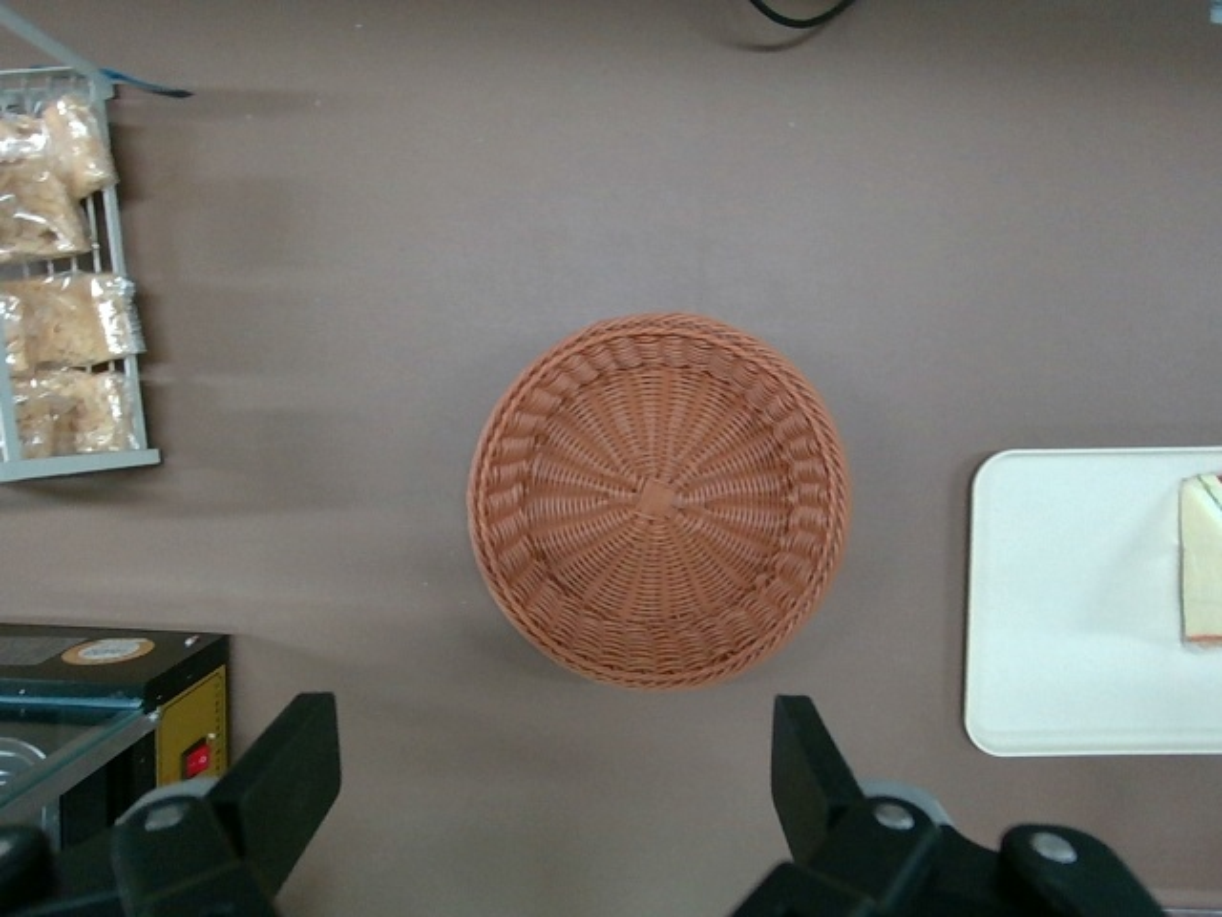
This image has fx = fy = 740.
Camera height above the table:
24.4 inches.
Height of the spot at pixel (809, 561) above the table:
1.8 inches.
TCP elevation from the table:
18.2 inches.
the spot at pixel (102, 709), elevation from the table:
5.0 inches.
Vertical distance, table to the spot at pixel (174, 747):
3.6 inches.
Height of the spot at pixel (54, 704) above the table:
4.9 inches.
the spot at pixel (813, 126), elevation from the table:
0.0 inches.
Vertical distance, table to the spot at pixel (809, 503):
1.5 inches.
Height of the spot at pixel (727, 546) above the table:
0.6 inches.
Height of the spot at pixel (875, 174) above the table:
0.0 inches.
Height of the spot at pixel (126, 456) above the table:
1.8 inches.
